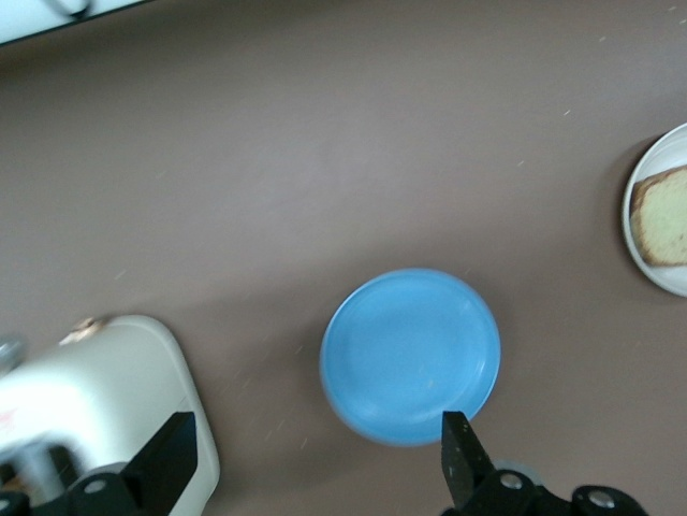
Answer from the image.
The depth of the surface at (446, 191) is 18.3 inches.
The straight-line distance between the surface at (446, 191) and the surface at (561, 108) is 6.3 inches.
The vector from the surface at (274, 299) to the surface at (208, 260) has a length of 3.3 inches.
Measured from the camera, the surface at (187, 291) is 18.2 inches away.
